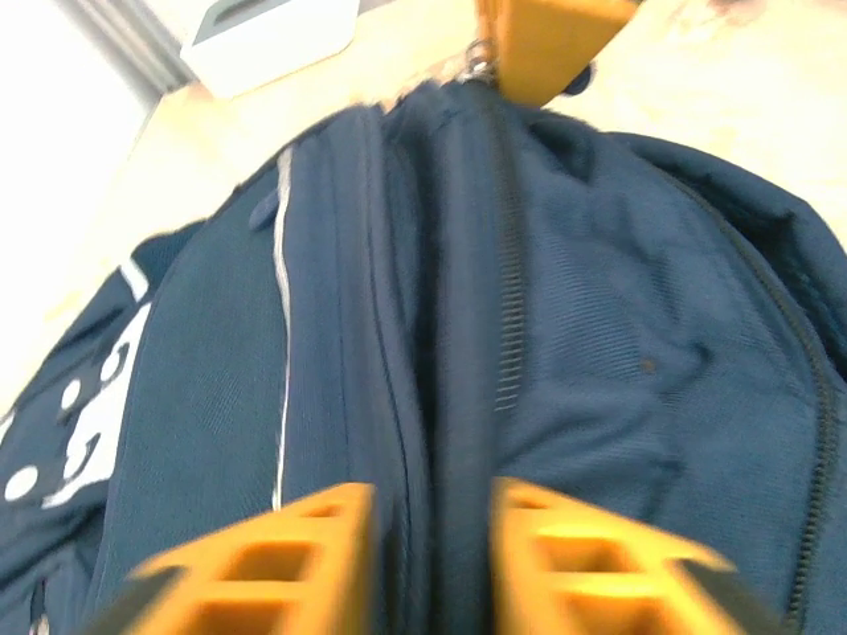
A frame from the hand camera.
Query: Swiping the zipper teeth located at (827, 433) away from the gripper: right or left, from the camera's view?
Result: right
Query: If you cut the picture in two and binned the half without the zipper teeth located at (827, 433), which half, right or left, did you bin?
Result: left
